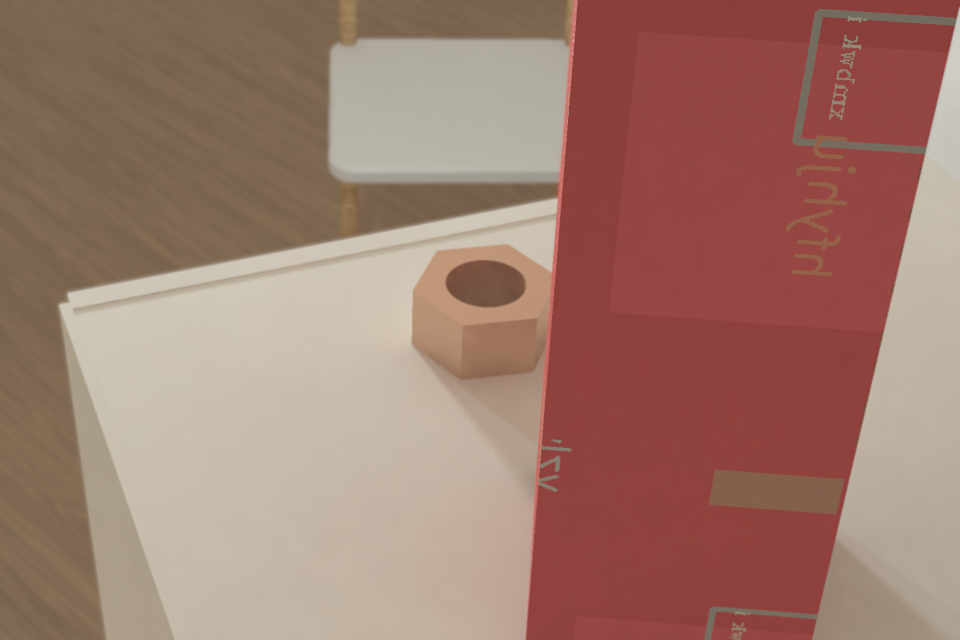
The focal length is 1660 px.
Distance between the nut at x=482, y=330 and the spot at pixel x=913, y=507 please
13cm
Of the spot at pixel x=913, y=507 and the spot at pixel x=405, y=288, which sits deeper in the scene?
The spot at pixel x=405, y=288
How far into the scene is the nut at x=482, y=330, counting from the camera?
48cm
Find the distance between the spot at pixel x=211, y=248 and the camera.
310cm
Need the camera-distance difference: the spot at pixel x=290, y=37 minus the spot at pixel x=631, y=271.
344cm
